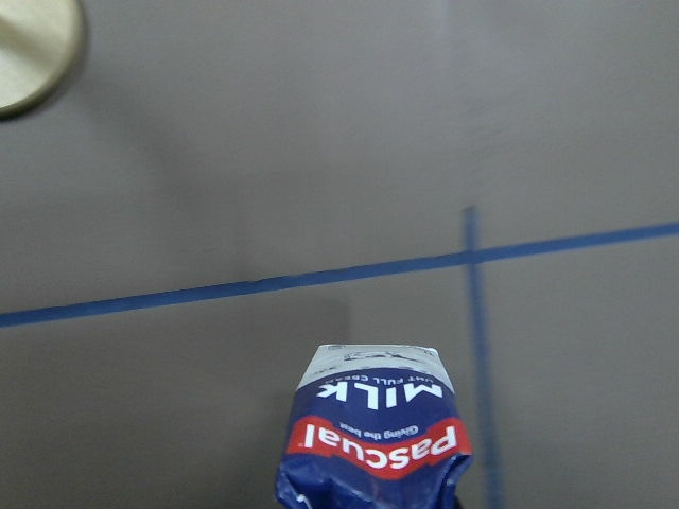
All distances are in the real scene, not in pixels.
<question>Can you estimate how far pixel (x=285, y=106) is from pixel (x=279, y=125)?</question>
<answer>0.014 m</answer>
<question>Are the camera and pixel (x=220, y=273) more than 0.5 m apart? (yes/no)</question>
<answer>no</answer>
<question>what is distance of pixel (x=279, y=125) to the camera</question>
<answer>0.353 m</answer>
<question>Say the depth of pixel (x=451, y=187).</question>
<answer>0.362 m</answer>
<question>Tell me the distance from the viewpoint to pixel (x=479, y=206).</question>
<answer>0.364 m</answer>
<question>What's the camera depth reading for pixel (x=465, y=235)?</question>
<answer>0.363 m</answer>
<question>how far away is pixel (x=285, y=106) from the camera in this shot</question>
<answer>0.353 m</answer>
